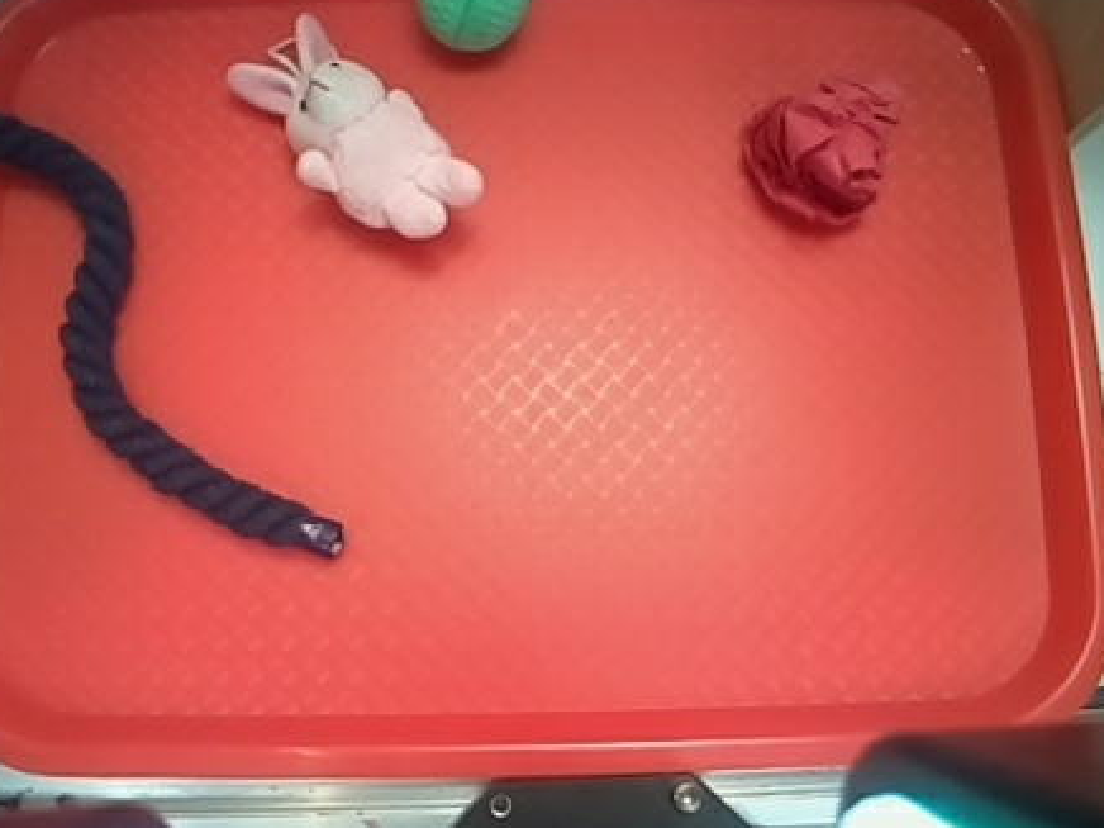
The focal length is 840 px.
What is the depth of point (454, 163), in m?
0.267
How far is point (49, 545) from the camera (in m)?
0.279
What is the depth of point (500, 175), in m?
0.292
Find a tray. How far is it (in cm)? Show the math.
Position in the image: (525, 664)
Edge pixels: (514, 46), (514, 773)
Span in the image = 773 − 46 = 727 px
Actual span ≈ 25.3 cm
Distance = focal length × actual span / span in the image = 840 × 25.3 / 727 = 29.2 cm
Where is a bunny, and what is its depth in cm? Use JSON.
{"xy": [373, 143], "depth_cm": 26.5}
